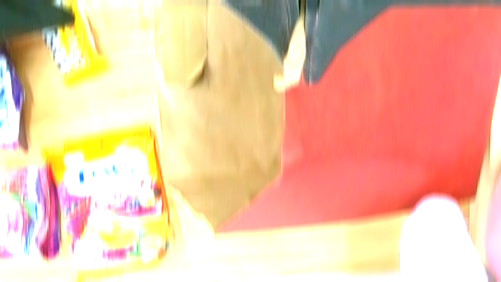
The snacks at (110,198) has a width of 13 cm.
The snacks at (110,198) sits 48 cm from the camera.
